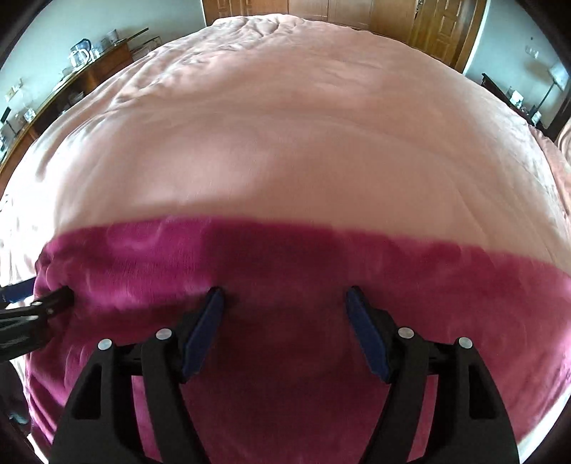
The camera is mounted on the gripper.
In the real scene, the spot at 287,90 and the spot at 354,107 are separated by 10 cm, point to point.
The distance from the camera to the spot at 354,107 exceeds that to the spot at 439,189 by 7 cm.
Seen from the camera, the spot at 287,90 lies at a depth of 28 cm.
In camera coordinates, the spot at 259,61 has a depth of 36 cm.
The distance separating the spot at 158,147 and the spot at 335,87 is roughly 29 cm.
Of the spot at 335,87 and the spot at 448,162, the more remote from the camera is the spot at 335,87.
